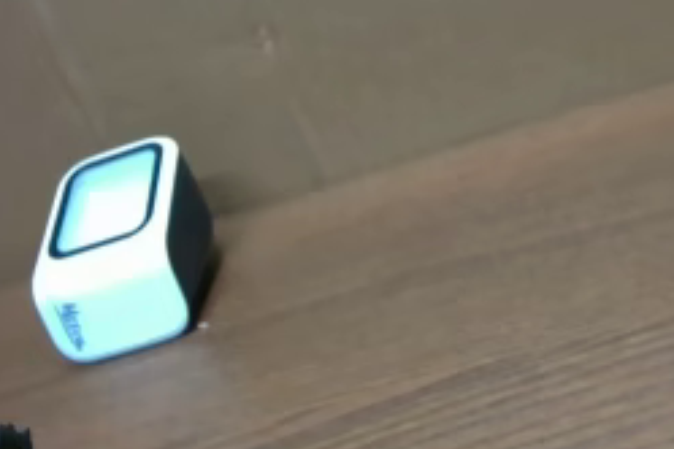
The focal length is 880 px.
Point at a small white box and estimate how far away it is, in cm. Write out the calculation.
Position in the image: (128, 255)
Edges: (33, 280), (210, 221)
Apparent size = √((210 − 33)² + (280 − 221)²) = 187 px
True size ≈ 11.2 cm
Depth = focal length × true size ÷ apparent size = 880 × 11.2 ÷ 187 = 52.7 cm
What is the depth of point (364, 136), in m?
0.641
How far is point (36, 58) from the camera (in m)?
0.623
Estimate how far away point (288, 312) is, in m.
0.510
